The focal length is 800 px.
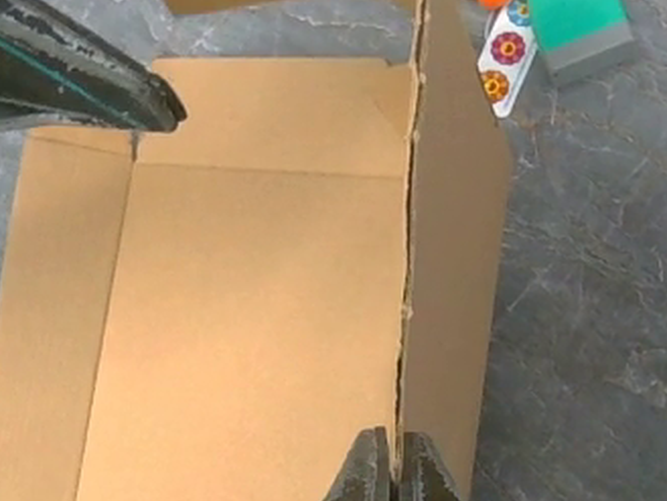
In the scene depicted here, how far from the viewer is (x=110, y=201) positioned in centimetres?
39.0

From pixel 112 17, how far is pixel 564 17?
282 mm

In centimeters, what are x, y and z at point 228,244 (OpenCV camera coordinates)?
(-4.8, -0.2, 37.7)

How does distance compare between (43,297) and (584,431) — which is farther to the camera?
(43,297)

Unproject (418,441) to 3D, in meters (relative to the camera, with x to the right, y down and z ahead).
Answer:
(0.015, 0.033, 0.134)

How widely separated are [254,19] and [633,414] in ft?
1.003

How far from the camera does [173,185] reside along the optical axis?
0.386 metres

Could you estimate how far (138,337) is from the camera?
382 mm

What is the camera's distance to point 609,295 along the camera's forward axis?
37.1 cm

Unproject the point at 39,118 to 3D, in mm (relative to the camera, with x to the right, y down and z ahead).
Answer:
(-59, -26, 169)

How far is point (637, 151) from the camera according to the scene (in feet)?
1.250

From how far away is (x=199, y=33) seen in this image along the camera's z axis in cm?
49.4

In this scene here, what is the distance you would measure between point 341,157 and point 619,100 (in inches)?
5.56

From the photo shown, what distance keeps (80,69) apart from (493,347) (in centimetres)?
28.0

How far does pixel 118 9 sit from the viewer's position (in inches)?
20.47

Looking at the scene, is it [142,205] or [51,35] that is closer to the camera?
[51,35]

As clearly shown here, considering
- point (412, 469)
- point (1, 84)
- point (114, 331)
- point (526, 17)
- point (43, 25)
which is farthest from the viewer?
point (526, 17)

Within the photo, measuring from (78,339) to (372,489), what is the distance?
1.003 ft

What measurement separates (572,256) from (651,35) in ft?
0.381

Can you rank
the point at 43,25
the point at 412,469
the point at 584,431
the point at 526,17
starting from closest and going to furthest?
the point at 412,469 < the point at 43,25 < the point at 584,431 < the point at 526,17

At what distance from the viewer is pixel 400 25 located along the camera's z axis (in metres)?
0.443

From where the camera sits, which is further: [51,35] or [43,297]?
[43,297]

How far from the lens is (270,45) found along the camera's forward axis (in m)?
0.472
